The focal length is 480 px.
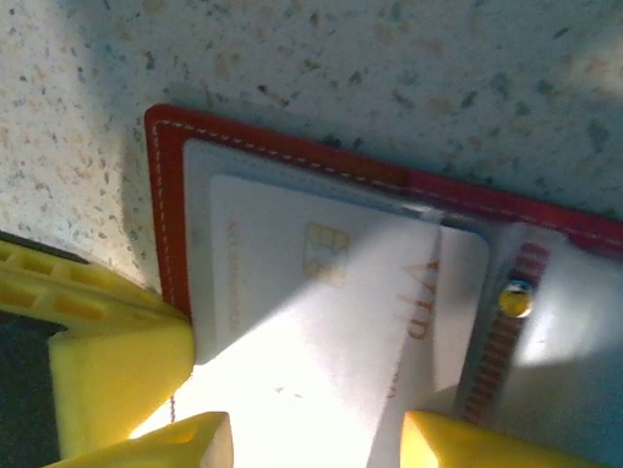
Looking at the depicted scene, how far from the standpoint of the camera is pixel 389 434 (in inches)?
3.74

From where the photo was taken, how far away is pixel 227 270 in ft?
0.34

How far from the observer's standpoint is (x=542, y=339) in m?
0.07

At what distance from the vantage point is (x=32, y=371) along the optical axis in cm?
8.5

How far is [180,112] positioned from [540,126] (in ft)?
0.22

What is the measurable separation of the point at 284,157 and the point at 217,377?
0.06 metres

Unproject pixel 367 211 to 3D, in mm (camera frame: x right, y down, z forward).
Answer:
(9, -4, 80)

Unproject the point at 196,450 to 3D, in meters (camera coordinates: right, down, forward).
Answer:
(-0.018, 0.033, 0.072)

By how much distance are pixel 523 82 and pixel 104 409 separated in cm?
9.7

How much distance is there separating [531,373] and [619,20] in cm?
5.3

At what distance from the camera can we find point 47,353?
0.09 metres

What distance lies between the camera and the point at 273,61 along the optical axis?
8.9cm

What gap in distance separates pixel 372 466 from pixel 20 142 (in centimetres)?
13.0

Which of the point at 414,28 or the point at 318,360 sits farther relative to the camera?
the point at 318,360

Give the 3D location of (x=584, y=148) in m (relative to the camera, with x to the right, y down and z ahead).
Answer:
(0.039, -0.012, 0.068)

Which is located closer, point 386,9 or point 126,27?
point 386,9

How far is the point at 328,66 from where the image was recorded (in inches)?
3.31

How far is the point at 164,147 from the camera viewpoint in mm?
103

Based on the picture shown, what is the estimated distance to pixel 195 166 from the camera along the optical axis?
9.9 centimetres

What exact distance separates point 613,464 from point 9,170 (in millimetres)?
169
